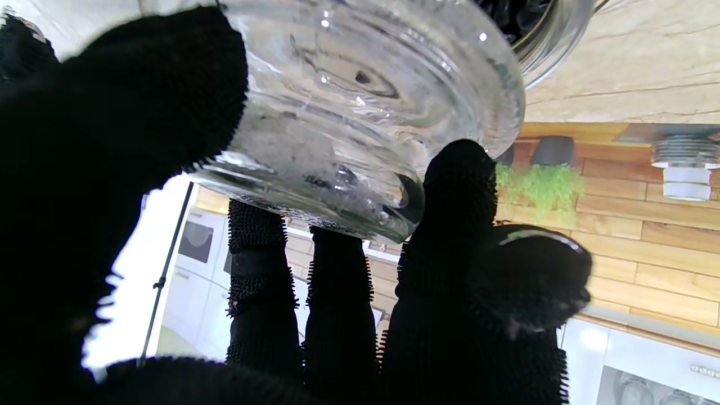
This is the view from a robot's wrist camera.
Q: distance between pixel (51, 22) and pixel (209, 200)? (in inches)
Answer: About 29.1 in.
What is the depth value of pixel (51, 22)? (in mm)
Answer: About 439 mm.
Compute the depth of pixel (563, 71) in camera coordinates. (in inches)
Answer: About 11.1 in.
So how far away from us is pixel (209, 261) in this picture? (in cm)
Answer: About 102.6 cm.
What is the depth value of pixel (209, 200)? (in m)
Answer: About 1.135 m.
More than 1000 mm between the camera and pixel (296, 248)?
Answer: No.
